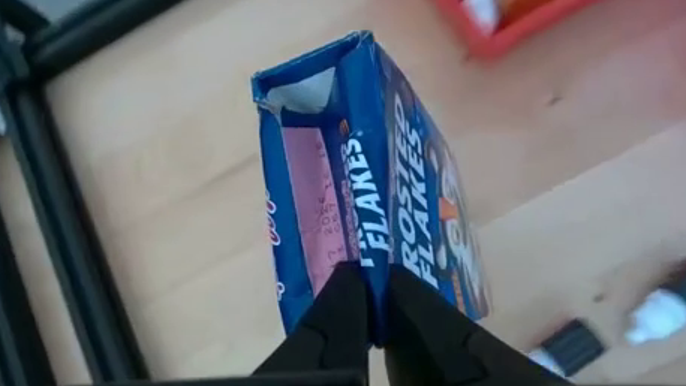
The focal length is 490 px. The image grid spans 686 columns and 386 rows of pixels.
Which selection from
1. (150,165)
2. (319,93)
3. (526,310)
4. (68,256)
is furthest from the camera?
(150,165)

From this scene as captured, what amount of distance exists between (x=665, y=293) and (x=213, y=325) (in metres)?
0.220

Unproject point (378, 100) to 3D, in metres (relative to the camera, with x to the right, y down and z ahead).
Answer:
(0.008, -0.020, 0.107)

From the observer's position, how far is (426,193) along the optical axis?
0.133 m

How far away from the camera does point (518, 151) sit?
25.3cm

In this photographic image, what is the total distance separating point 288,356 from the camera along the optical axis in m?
0.065

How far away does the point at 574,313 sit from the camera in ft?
0.771

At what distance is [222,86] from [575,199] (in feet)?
0.666

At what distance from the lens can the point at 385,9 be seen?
278mm

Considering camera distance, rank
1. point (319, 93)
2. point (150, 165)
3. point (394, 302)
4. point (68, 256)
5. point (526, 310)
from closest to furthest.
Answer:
point (394, 302) → point (319, 93) → point (526, 310) → point (68, 256) → point (150, 165)

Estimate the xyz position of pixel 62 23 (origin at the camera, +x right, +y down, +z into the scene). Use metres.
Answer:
(-0.171, -0.103, 0.288)

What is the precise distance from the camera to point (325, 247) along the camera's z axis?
11.7 cm

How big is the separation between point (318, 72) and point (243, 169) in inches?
6.53

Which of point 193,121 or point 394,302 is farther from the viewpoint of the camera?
point 193,121

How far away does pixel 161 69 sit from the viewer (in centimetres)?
29.3

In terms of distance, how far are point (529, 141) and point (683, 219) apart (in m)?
0.080

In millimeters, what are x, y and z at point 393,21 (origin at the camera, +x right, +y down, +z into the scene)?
(28, -97, 276)

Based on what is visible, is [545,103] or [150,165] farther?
[150,165]

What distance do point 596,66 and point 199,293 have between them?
0.243 meters

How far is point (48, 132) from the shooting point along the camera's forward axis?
285mm

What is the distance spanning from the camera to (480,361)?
64 mm

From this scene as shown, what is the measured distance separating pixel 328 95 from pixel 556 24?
19.5cm

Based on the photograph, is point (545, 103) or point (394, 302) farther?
point (545, 103)
